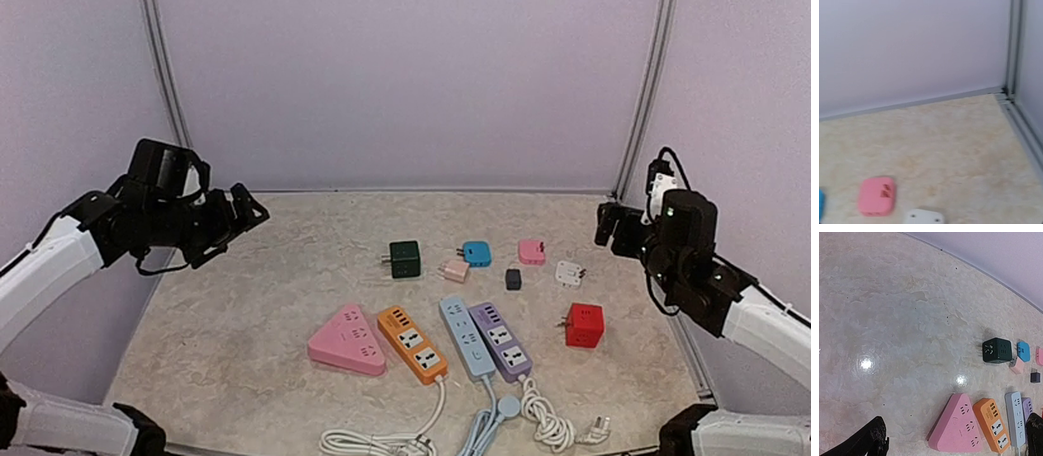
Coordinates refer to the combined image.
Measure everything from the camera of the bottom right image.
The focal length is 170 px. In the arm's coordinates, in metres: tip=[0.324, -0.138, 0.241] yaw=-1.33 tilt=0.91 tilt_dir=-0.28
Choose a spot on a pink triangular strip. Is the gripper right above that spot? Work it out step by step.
Pink triangular strip: at (957, 428)
Spot straight below the gripper: (889, 403)
Offset right in the picture ≈ 0.127 m
Offset up in the picture ≈ -0.052 m
Picture right, in the arm's axes = (cos(yaw), sin(yaw)) = (cos(-1.33), sin(-1.33)) = (0.238, -0.971)
Picture up, in the arm's axes = (-sin(yaw), cos(yaw)) = (0.971, 0.238)
Move = offset right · picture right + offset up · picture up = 0.127 · (0.238, -0.971) + (-0.052) · (0.971, 0.238) = (-0.020, -0.136) m
Target = tip + move = (0.324, -0.138) + (-0.020, -0.136) = (0.304, -0.274) m
Distance to move = √((-0.020)² + (-0.136)²) = 0.137 m
Lined up (within 0.02 m)? 0.137 ≥ 0.02, so no
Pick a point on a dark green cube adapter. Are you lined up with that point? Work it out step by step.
Dark green cube adapter: at (997, 350)
Spot straight below the gripper: (889, 403)
Offset right in the picture ≈ 0.233 m
Offset up in the picture ≈ 0.120 m
Picture right, in the arm's axes = (cos(yaw), sin(yaw)) = (cos(-1.33), sin(-1.33)) = (0.238, -0.971)
Picture up, in the arm's axes = (-sin(yaw), cos(yaw)) = (0.971, 0.238)
Move = offset right · picture right + offset up · picture up = 0.233 · (0.238, -0.971) + 0.120 · (0.971, 0.238) = (0.172, -0.198) m
Target = tip + move = (0.324, -0.138) + (0.172, -0.198) = (0.496, -0.336) m
Distance to move = √(0.172² + (-0.198)²) = 0.262 m
Lined up (within 0.02 m)? 0.262 ≥ 0.02, so no
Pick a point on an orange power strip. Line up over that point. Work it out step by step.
Orange power strip: at (991, 424)
Spot straight below the gripper: (889, 403)
Offset right in the picture ≈ 0.230 m
Offset up in the picture ≈ -0.058 m
Picture right, in the arm's axes = (cos(yaw), sin(yaw)) = (cos(-1.33), sin(-1.33)) = (0.238, -0.971)
Picture up, in the arm's axes = (-sin(yaw), cos(yaw)) = (0.971, 0.238)
Move = offset right · picture right + offset up · picture up = 0.230 · (0.238, -0.971) + (-0.058) · (0.971, 0.238) = (-0.002, -0.237) m
Target = tip + move = (0.324, -0.138) + (-0.002, -0.237) = (0.322, -0.375) m
Distance to move = √((-0.002)² + (-0.237)²) = 0.237 m
Lined up to begin with (within 0.02 m)? 0.237 ≥ 0.02, so no
